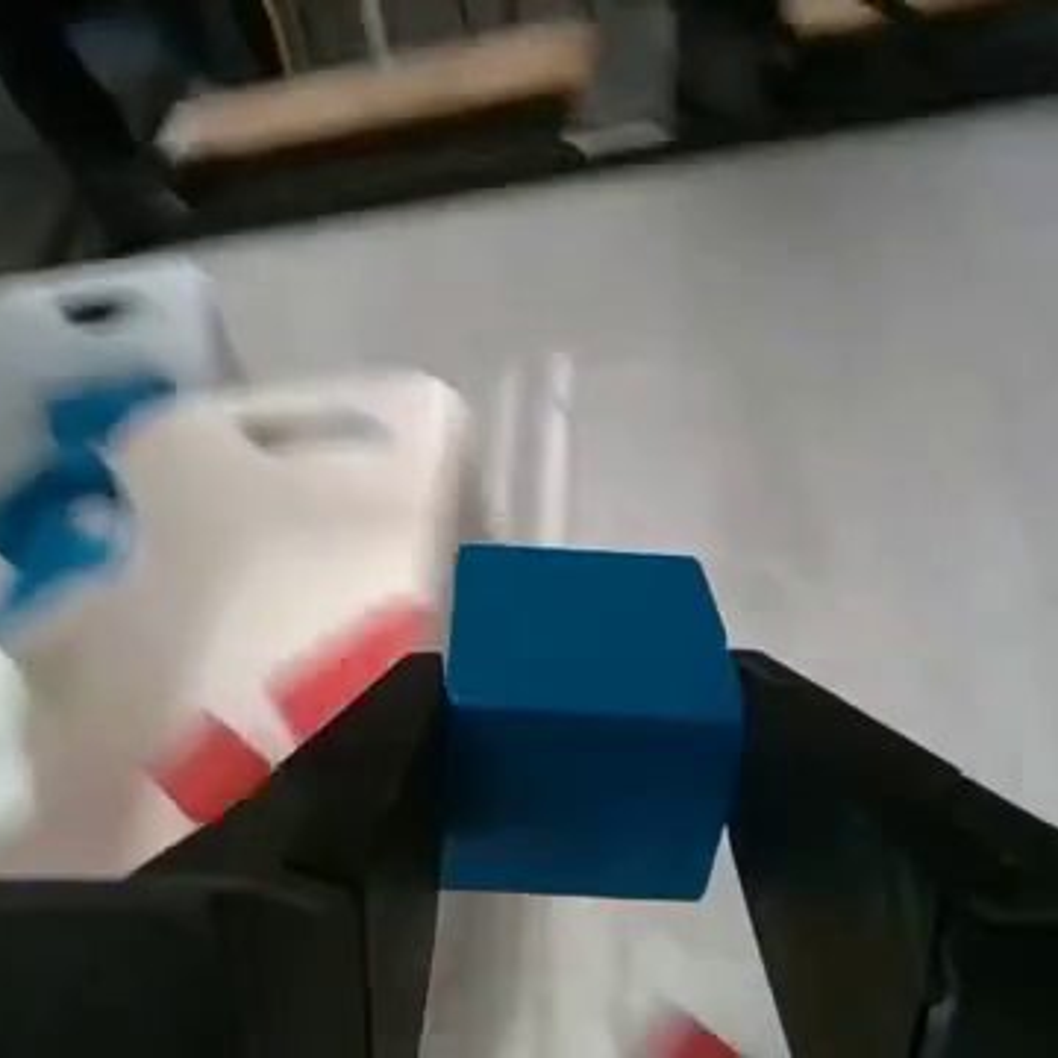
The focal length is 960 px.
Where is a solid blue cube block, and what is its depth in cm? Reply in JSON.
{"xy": [592, 680], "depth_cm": 9.4}
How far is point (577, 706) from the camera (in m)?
0.090
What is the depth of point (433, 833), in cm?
9.1
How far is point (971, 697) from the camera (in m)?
0.296
